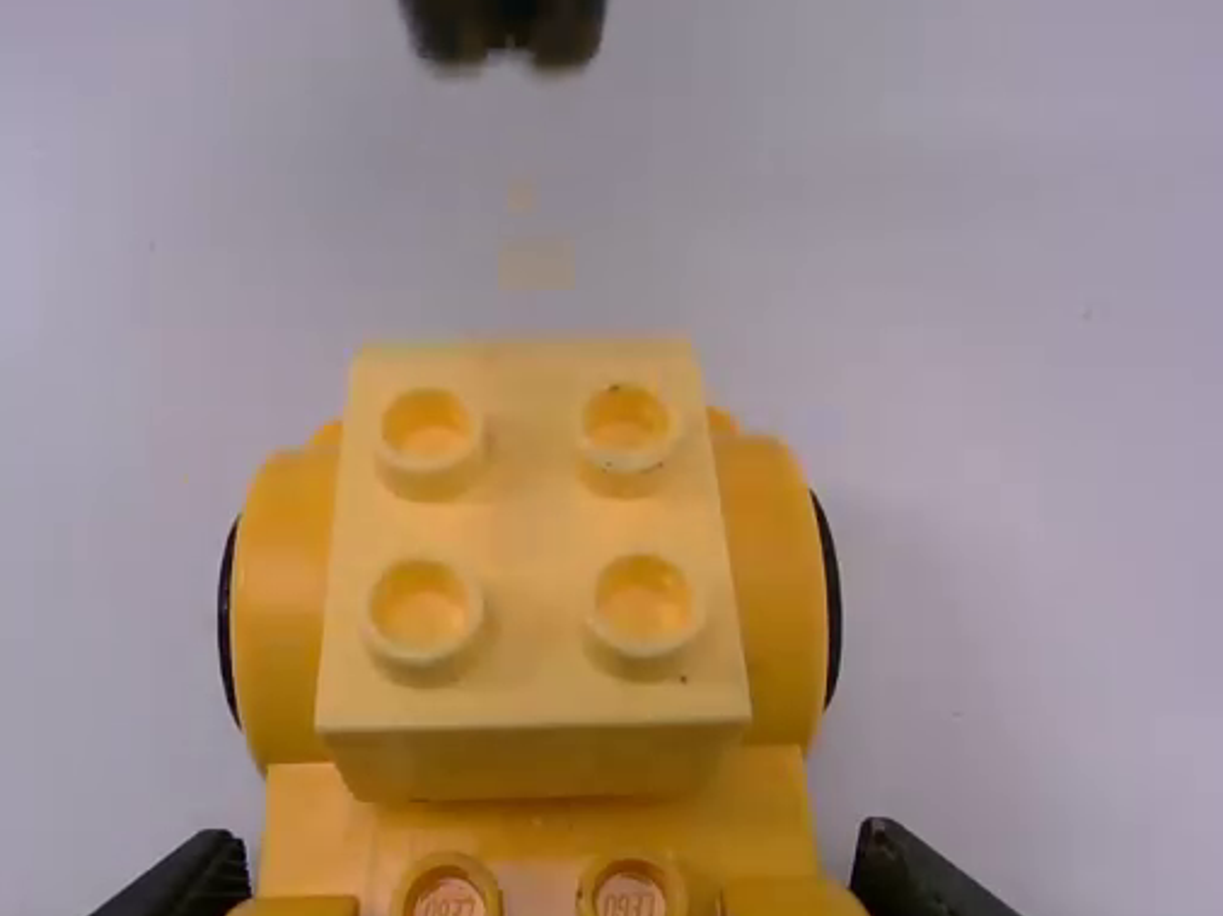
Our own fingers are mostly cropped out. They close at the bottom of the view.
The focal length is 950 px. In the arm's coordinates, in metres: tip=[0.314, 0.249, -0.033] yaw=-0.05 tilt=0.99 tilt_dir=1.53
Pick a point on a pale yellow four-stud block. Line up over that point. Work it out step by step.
Pale yellow four-stud block: pixel (532, 559)
Going straight down, the gripper lands at: (546, 880)
Gap right in the picture ≈ 0.000 m
Gap up in the picture ≈ 0.019 m
Picture right, in the arm's axes = (cos(yaw), sin(yaw)) = (cos(-0.05), sin(-0.05)) = (0.999, -0.050)
Picture up, in the arm's axes = (-sin(yaw), cos(yaw)) = (0.050, 0.999)
Move = gap right × picture right + gap up × picture up = 0.000 × (0.999, -0.050) + 0.019 × (0.050, 0.999) = (0.001, 0.019) m
New position = tip + move = (0.314, 0.249) + (0.001, 0.019) = (0.315, 0.268) m
Distance to move = √(0.001² + 0.019²) = 0.019 m
Lined up already (within 0.02 m)? 0.019 < 0.02, so yes
